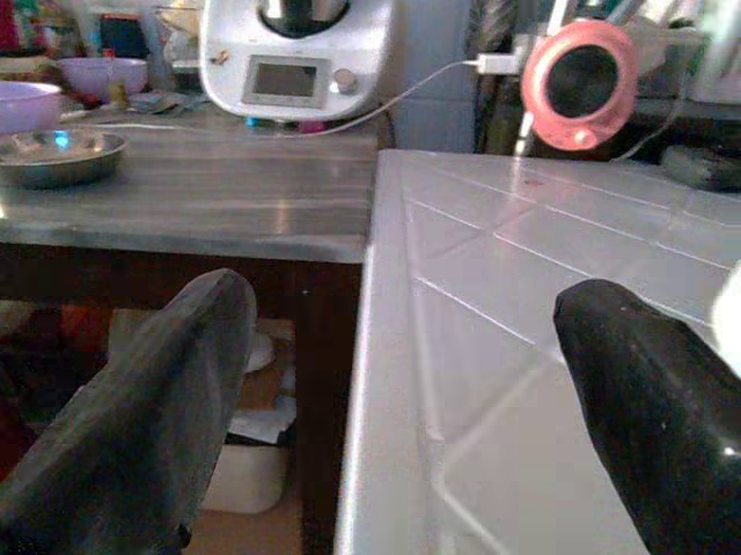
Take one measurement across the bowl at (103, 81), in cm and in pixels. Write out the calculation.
Actual size ≈ 7.4 cm
Opposite edges: (103, 58), (103, 100)
Size in pixels = 100 - 58 = 42 px
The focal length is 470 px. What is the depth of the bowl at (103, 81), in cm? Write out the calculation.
Depth = focal length × actual size / size in pixels = 470 × 7.4 / 42 = 82.8 cm
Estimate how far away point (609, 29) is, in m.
0.566
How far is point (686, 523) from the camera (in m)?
0.063
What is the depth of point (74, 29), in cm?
88.7
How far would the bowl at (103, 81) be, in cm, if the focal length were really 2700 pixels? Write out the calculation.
Depth = focal length × actual size / size in pixels = 2700 × 7.4 / 42 = 475.7 cm
